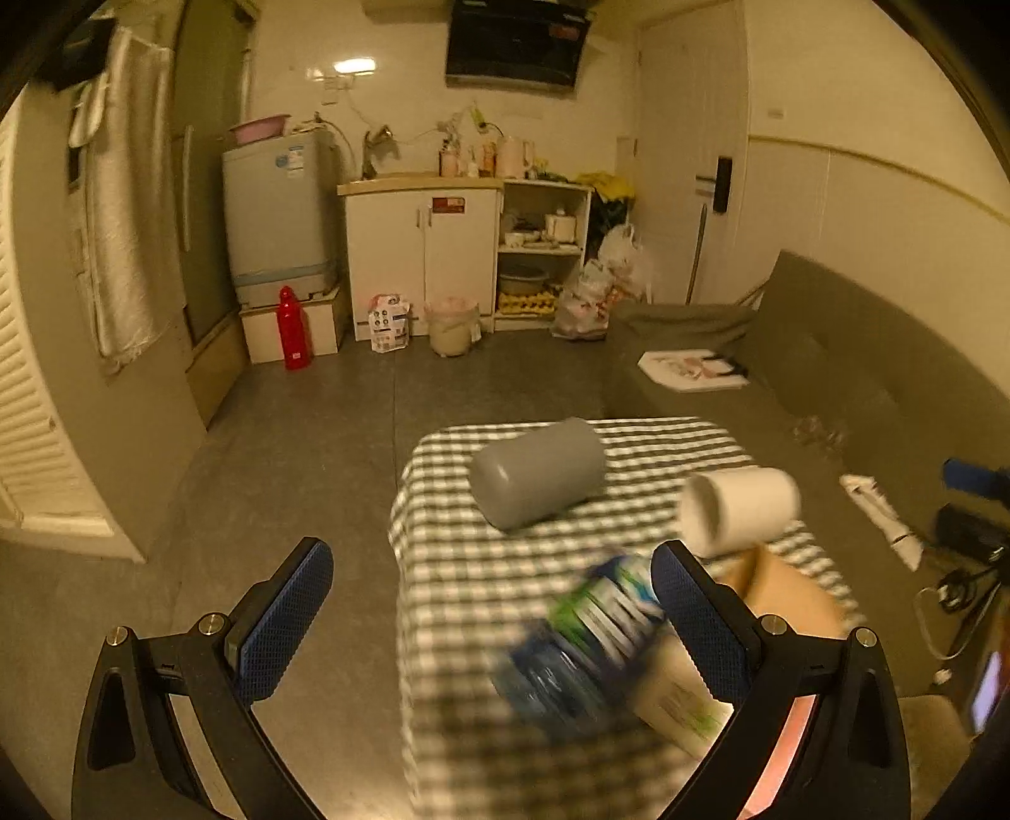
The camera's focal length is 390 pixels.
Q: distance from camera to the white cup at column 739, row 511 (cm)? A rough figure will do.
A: roughly 25 centimeters
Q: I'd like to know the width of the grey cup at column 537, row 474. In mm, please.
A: roughly 71 millimeters
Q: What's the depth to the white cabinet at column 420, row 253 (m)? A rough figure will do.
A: roughly 1.65 meters
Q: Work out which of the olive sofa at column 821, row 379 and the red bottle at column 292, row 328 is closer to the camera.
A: the olive sofa
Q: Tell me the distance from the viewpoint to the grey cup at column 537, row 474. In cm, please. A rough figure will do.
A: roughly 29 centimeters
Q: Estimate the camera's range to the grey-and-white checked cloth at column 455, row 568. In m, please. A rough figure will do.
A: roughly 0.28 meters
